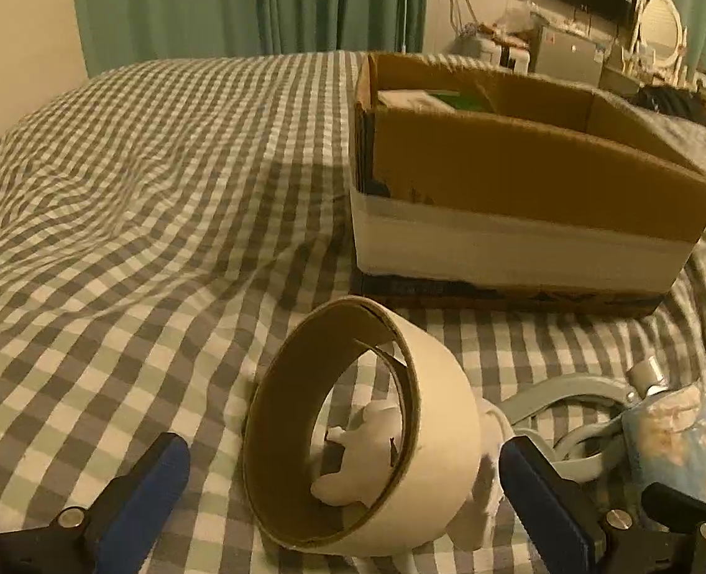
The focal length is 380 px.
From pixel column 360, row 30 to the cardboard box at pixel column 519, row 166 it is 232 centimetres.
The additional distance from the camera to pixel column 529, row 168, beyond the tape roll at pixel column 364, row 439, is 2 centimetres.
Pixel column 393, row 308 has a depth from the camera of 21 centimetres.
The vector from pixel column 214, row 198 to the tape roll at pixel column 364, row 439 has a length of 24 centimetres.
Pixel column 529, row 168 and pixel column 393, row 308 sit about 11 centimetres from each other.
